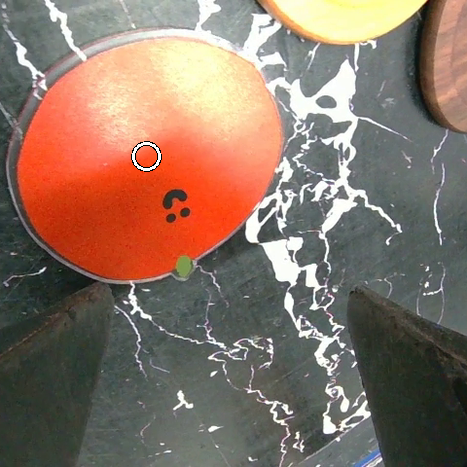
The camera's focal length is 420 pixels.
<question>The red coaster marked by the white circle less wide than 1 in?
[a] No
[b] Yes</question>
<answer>[a]</answer>
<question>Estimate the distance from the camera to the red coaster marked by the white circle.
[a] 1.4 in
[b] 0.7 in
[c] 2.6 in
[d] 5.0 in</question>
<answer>[d]</answer>
